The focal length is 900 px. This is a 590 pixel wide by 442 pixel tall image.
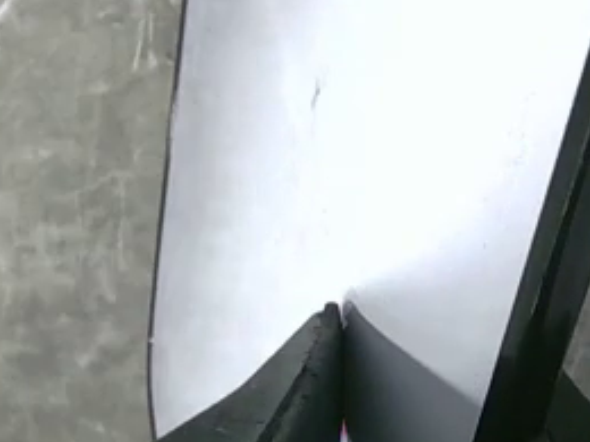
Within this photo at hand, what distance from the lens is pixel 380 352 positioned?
143mm

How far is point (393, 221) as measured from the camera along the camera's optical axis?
143 millimetres

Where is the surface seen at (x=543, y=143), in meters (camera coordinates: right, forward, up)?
(0.028, 0.096, 0.009)

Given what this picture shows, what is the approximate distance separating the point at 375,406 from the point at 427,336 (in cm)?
2.3

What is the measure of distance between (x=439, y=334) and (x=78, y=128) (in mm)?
361

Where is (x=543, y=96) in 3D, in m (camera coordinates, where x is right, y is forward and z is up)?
(0.028, 0.098, 0.014)

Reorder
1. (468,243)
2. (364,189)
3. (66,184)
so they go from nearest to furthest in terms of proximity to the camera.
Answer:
1. (468,243)
2. (364,189)
3. (66,184)

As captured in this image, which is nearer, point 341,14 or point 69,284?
point 341,14

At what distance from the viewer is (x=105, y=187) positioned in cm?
45.4

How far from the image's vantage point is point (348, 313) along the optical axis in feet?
0.54

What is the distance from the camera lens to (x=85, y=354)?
50.2 cm

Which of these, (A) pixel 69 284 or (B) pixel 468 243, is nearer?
(B) pixel 468 243

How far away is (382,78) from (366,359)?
4.8cm

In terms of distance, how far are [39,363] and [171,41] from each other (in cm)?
22.0

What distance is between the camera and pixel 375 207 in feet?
0.50

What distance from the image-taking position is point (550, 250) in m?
0.10

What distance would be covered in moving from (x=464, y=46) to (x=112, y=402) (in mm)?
416

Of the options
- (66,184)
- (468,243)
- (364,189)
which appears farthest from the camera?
(66,184)

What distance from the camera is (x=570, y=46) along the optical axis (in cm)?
9.3

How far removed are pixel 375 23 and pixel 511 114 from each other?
0.06m

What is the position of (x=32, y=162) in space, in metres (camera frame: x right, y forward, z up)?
(-0.130, 0.482, 0.030)

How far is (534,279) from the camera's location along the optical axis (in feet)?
0.32
